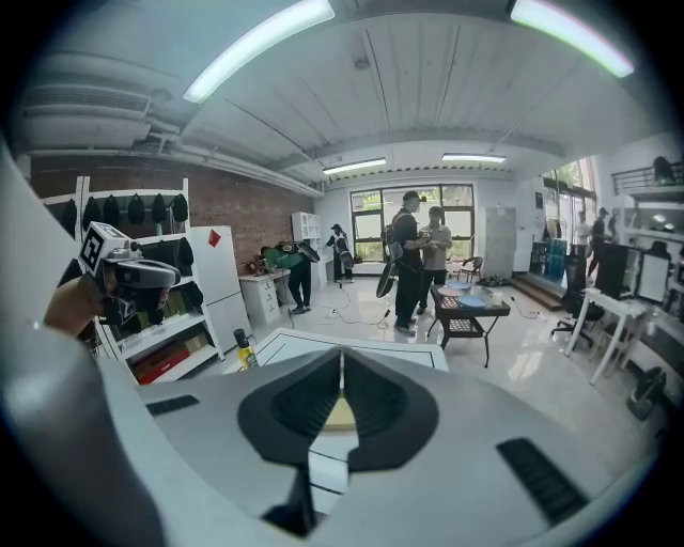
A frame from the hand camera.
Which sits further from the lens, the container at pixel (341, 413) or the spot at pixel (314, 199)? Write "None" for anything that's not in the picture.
the spot at pixel (314, 199)
